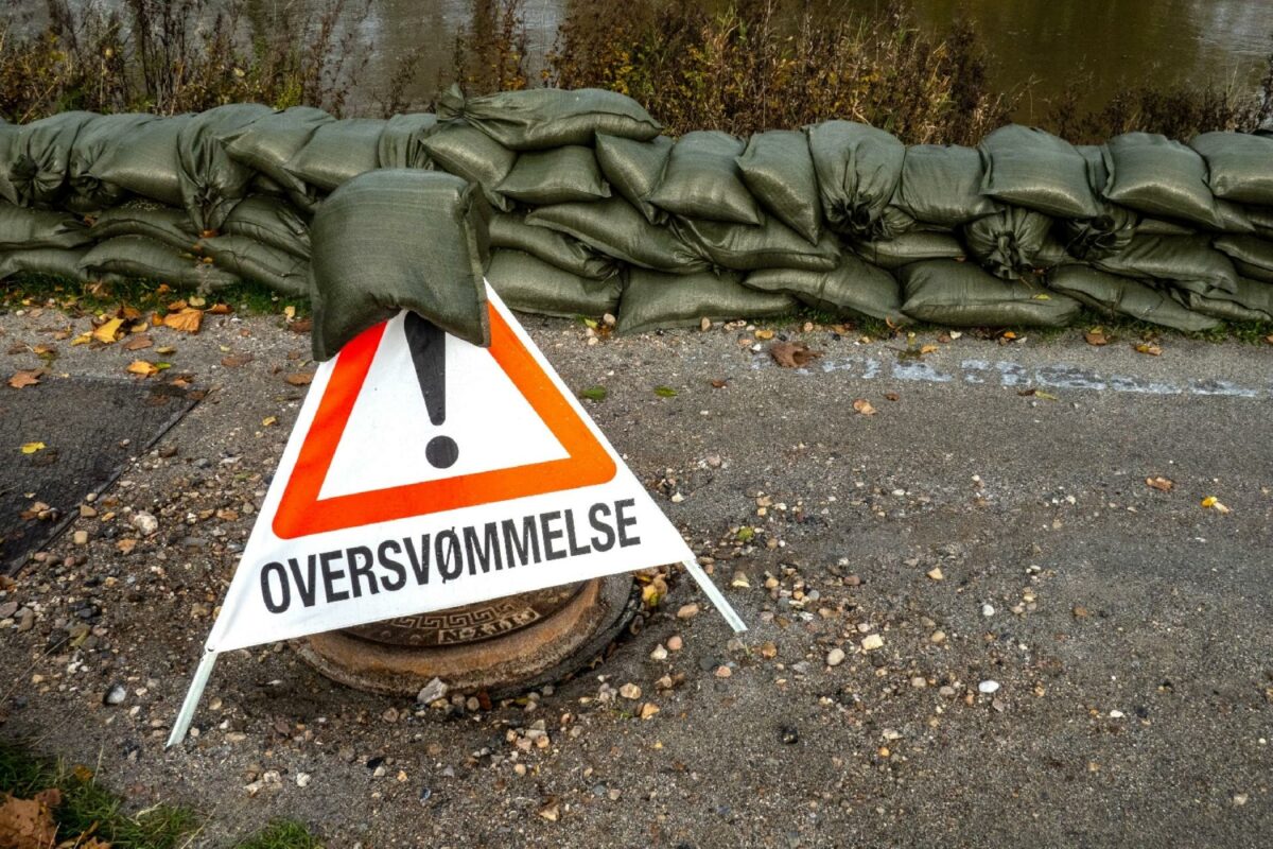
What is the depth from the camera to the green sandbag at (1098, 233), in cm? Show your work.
Edge pixels: (1064, 246), (1137, 216)
Real size across the view ≈ 35.6 cm
Size in the image = √((1137 - 1064)² + (246 - 216)²) = 79 px
Focal length ≈ 1100 px
Distance = focal length × real size / size in the image = 1100 × 35.6 / 79 = 495.7 cm
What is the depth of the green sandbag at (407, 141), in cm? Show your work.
Edge pixels: (377, 161), (432, 161)
Real size across the view ≈ 25.4 cm
Size in the image = 432 - 377 = 55 px
Distance = focal length × real size / size in the image = 1100 × 25.4 / 55 = 508.0 cm
